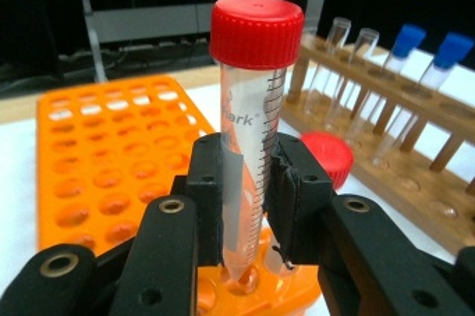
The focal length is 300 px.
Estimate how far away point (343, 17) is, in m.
1.33
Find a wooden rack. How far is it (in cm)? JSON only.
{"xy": [446, 203], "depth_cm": 23.0}
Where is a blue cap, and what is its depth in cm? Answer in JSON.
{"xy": [457, 43], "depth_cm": 19.1}
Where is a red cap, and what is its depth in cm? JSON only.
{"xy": [257, 21], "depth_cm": 5.5}
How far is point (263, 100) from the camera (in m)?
0.07
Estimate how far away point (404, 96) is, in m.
0.21
